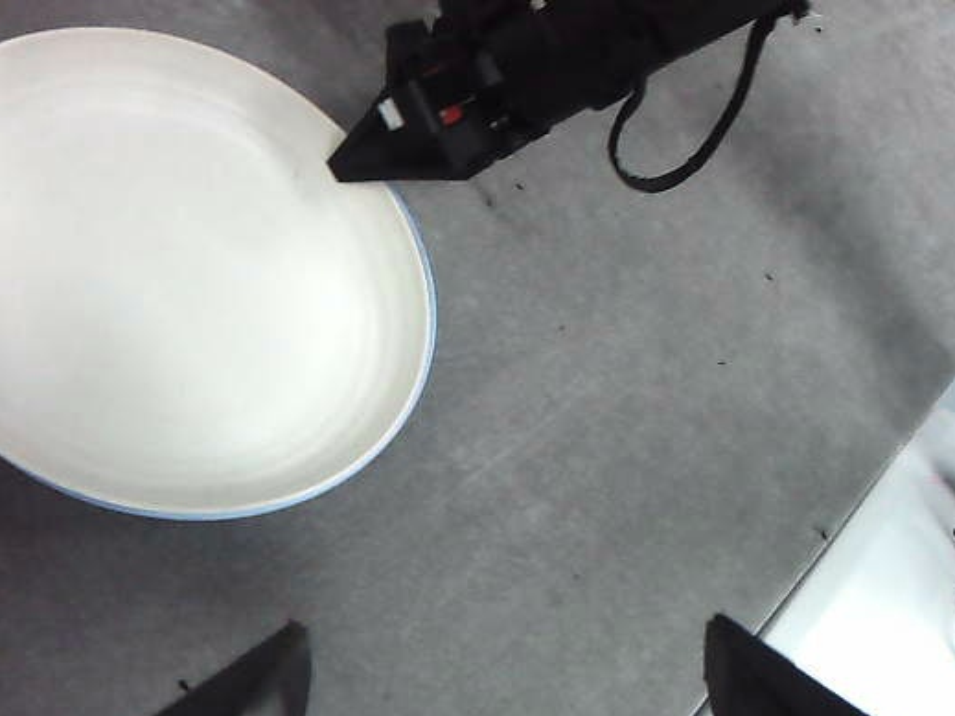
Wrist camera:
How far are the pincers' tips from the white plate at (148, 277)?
26.2 centimeters
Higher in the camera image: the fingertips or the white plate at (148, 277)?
the white plate at (148, 277)
